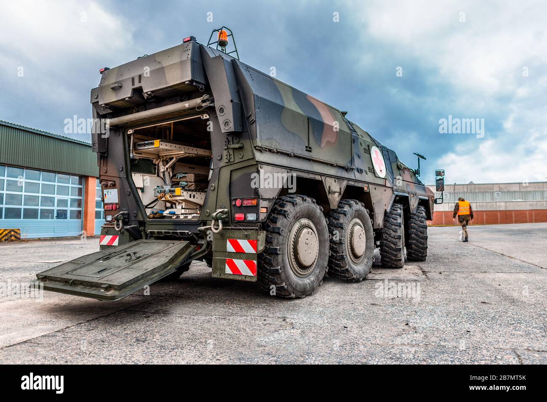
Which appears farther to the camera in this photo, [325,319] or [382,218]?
[382,218]

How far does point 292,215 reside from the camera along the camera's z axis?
4.66 meters

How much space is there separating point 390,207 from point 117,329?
6228 millimetres

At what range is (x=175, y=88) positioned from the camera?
470 cm

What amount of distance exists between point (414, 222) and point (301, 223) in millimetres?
5488

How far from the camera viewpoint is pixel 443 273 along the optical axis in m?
7.10

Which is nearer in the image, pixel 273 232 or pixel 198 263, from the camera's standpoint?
pixel 273 232

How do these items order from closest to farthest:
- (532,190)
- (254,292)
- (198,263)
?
1. (254,292)
2. (198,263)
3. (532,190)

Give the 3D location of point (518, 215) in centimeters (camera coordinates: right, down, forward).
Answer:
(2693, 160, 4125)

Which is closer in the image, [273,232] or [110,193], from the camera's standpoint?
[273,232]

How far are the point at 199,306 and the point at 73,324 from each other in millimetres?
1329

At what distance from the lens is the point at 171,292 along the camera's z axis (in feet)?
17.5

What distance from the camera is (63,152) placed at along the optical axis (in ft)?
65.4

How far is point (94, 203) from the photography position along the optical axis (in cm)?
2186

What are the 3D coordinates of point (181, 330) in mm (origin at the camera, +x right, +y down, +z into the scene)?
(-846, 1191, 3455)

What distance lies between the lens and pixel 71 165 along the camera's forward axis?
20.3m

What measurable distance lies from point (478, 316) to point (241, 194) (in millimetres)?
2939

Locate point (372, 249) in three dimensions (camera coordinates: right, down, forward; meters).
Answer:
(1.79, 0.87, 6.80)

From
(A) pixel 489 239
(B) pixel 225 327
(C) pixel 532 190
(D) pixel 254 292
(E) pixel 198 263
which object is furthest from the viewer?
(C) pixel 532 190

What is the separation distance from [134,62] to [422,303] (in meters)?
4.90

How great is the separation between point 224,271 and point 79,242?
48.4ft

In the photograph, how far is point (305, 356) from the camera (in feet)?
9.23

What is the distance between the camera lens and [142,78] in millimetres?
4965
